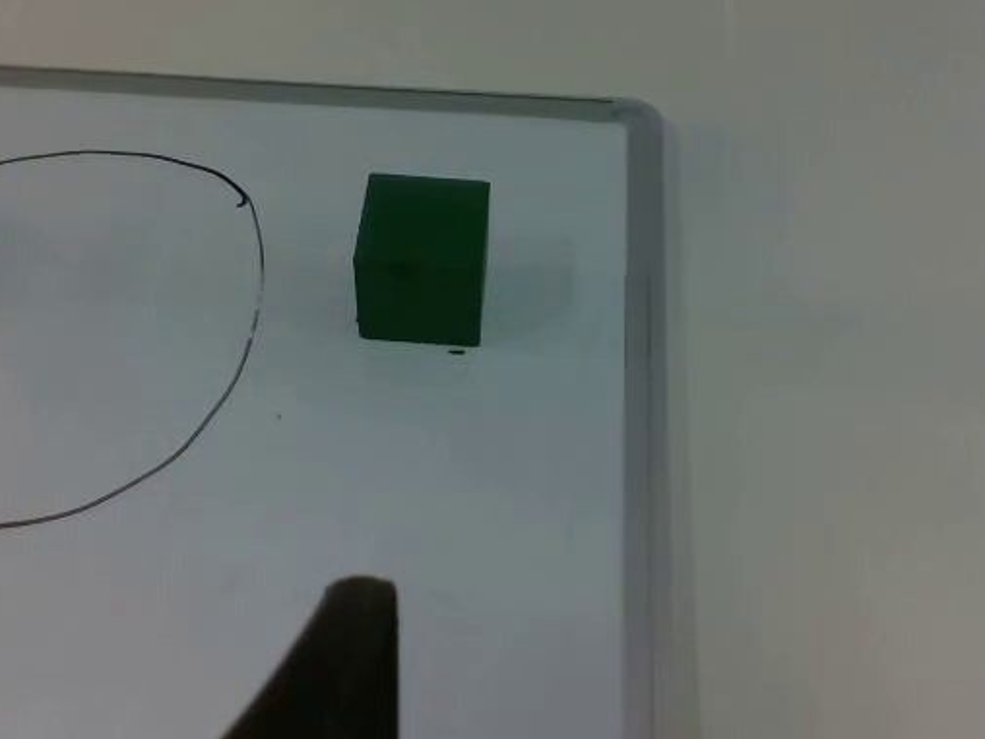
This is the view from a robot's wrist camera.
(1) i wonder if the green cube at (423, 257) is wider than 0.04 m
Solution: yes
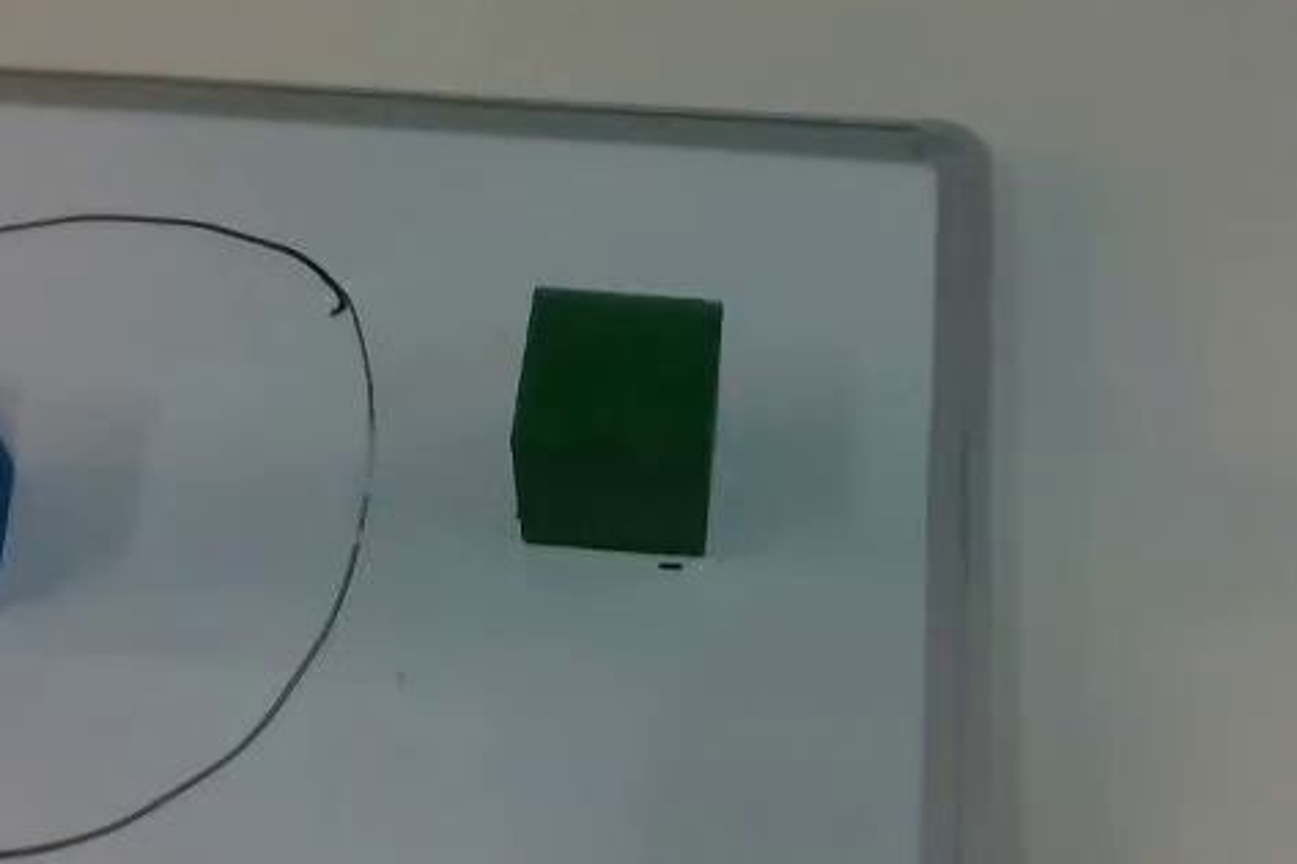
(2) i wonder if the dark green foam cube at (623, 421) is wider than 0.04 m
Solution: yes
